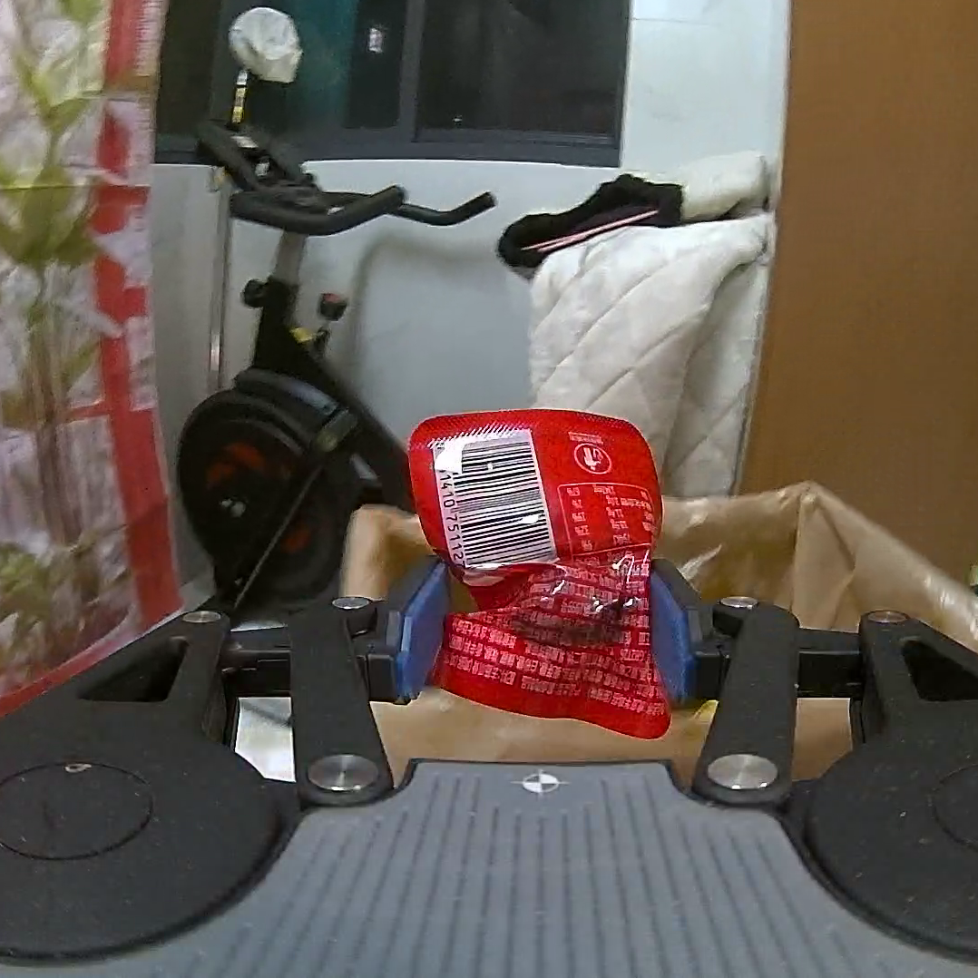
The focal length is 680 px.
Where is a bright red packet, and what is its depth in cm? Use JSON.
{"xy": [538, 504], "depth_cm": 13.6}
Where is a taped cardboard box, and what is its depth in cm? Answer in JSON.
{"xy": [800, 550], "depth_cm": 42.6}
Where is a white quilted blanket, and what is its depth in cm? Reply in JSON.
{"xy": [644, 320], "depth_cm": 83.0}
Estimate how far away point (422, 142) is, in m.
1.52
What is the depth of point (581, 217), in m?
1.03
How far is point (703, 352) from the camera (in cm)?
85.6
